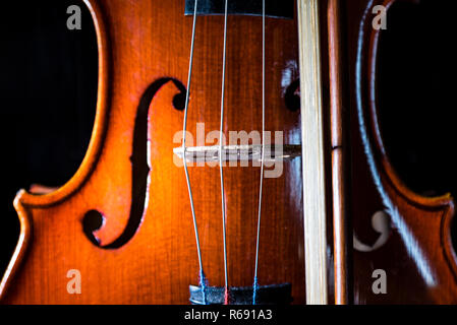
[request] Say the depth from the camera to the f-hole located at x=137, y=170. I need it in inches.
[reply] I'd say 8.3 in.
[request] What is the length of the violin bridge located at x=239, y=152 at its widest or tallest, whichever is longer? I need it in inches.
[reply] 1.6 in or so.
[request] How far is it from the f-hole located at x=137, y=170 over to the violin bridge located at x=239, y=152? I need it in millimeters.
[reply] Straight line: 40 mm.
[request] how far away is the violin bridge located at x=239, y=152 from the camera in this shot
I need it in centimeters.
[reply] Maybe 19.3 cm.
